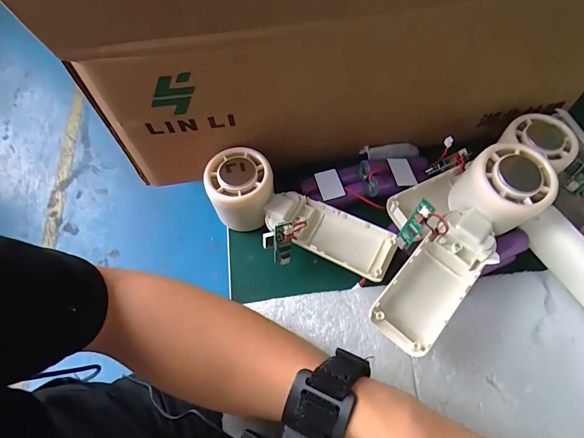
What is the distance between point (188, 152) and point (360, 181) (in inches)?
6.18

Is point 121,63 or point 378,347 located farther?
point 378,347

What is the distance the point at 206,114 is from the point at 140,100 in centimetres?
4.7

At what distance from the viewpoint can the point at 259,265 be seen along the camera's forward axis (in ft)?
1.060

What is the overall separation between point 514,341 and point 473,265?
0.071 m

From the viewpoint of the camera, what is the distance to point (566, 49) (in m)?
0.314

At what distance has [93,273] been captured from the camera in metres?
0.257

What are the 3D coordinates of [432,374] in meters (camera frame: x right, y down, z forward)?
(0.102, 0.112, 0.269)

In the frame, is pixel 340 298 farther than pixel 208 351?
Yes

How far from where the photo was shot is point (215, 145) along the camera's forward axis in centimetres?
31.8

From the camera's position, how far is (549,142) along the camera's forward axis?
0.309 metres

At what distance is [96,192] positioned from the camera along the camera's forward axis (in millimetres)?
1200

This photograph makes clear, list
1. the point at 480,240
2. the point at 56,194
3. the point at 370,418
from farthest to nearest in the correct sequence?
the point at 56,194
the point at 480,240
the point at 370,418

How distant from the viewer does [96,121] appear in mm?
1424

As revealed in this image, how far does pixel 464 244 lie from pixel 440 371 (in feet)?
0.307

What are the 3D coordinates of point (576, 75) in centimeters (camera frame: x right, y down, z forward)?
(24.5, -12.4, 32.1)

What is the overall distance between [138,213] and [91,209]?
0.159 metres

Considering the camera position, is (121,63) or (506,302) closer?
(121,63)

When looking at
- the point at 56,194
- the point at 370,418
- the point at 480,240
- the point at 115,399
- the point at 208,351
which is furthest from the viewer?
the point at 56,194

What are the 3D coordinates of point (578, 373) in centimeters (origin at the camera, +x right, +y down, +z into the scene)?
(20.2, 10.9, 26.2)

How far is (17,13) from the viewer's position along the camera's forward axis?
182 mm

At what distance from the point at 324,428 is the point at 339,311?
103 millimetres

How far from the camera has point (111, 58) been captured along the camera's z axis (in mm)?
227
